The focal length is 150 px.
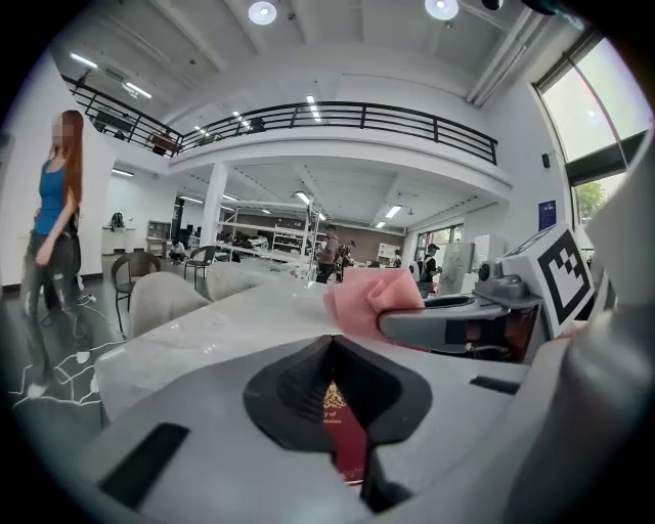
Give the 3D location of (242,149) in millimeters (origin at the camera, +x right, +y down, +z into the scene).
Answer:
(-1594, -2028, 2275)

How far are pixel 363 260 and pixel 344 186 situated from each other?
2334 mm

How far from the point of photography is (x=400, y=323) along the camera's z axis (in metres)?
0.119

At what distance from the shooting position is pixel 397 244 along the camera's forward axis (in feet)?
15.300

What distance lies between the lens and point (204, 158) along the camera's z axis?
2.439m

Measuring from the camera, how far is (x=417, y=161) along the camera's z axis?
6.078ft

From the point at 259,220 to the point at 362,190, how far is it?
3408 mm

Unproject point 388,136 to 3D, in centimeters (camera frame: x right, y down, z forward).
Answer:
(87.5, -181.2, 183.4)

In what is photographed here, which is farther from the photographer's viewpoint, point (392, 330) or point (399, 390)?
point (392, 330)

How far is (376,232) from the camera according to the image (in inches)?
187.05

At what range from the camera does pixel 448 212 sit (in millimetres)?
3440

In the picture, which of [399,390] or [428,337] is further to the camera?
[428,337]

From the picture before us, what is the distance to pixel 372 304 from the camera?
139 millimetres

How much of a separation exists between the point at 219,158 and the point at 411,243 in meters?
5.436

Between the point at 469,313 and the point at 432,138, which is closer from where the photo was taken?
the point at 469,313

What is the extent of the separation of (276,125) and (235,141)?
0.845m

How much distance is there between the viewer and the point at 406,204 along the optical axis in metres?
3.826

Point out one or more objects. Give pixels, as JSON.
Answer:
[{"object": "book", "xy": [345, 431]}]
